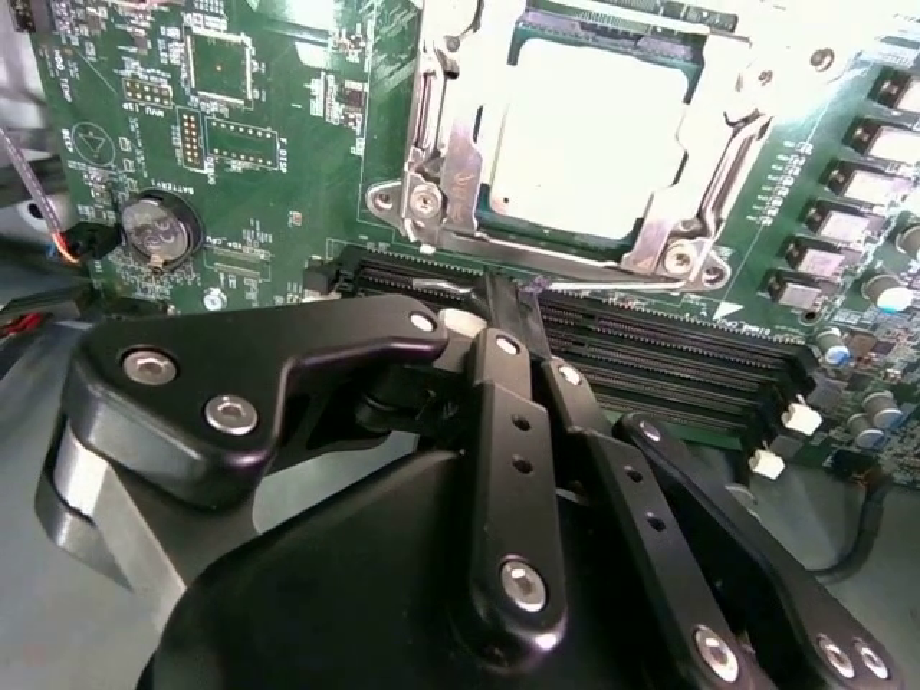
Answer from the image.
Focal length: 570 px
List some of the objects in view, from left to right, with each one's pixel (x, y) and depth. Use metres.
green computer motherboard: [272, 122], 0.150 m
silver cylindrical capacitor: [831, 347], 0.159 m
silver cylindrical capacitor: [866, 436], 0.176 m
black cable: [877, 483], 0.177 m
silver cylindrical capacitor: [881, 407], 0.171 m
silver cylindrical capacitor: [884, 291], 0.147 m
silver cylindrical capacitor: [907, 242], 0.143 m

